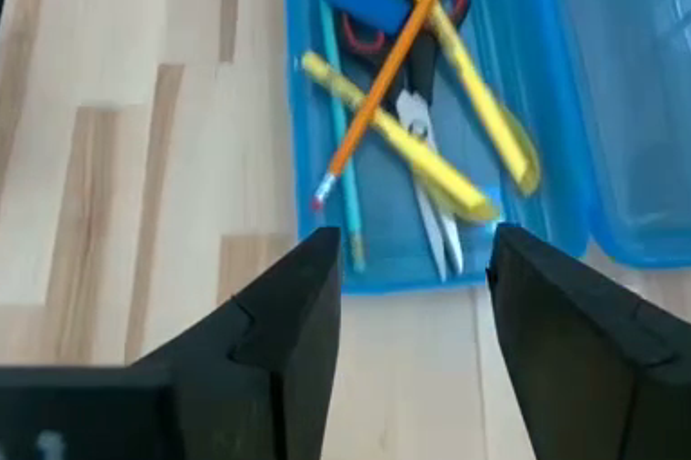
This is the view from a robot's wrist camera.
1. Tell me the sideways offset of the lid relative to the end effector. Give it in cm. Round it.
Something like 18 cm to the right.
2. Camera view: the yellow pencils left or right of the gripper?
Pretty sure it's right.
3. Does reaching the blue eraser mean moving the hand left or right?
Should be left.
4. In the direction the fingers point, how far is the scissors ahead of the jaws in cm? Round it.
Still 22 cm.
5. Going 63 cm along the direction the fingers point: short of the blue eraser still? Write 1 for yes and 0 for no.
0
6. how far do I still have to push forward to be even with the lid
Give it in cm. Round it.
24 cm along the approach axis.
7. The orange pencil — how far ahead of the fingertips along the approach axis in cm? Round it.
That'd be 23 cm.
